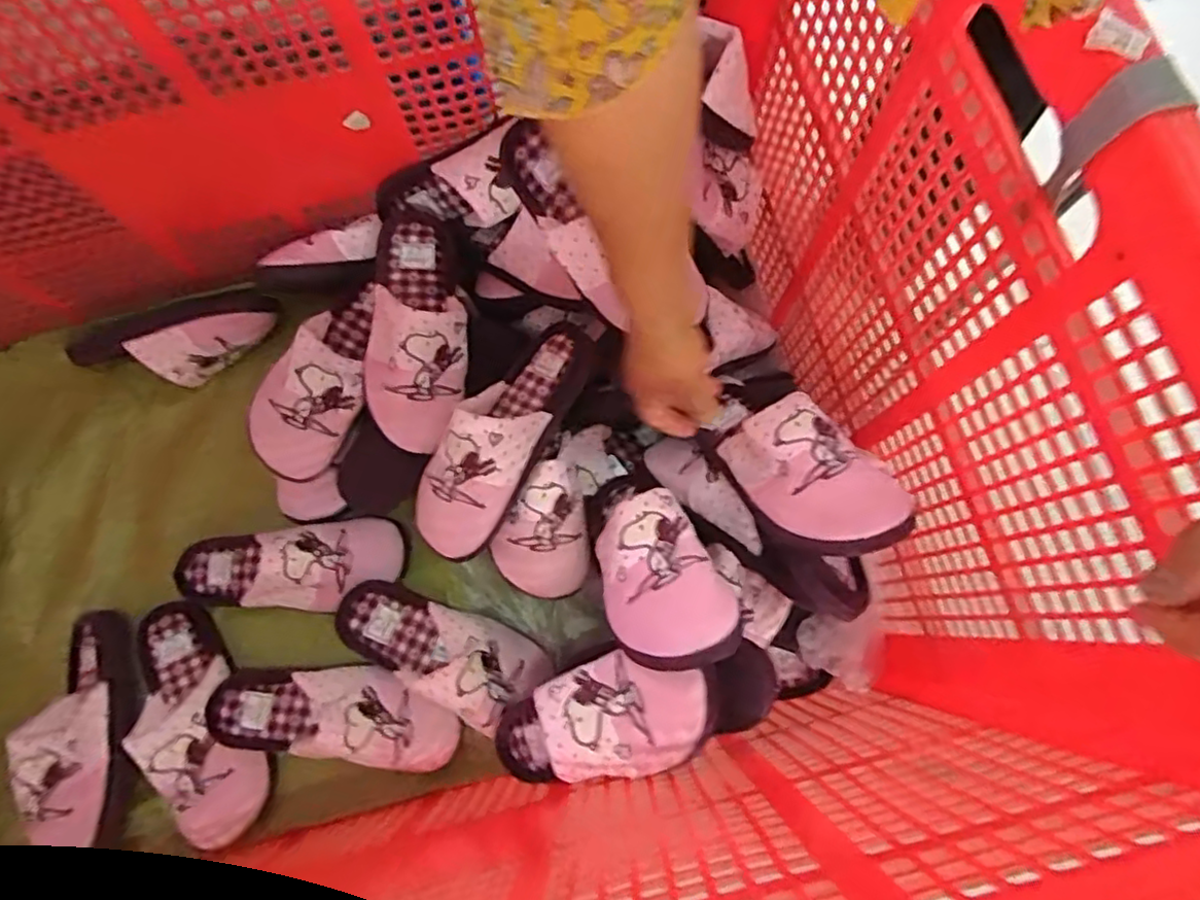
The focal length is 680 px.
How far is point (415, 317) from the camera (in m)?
0.650
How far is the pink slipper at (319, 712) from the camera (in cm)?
66.5
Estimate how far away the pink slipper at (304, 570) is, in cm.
72.1
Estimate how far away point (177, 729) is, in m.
0.671
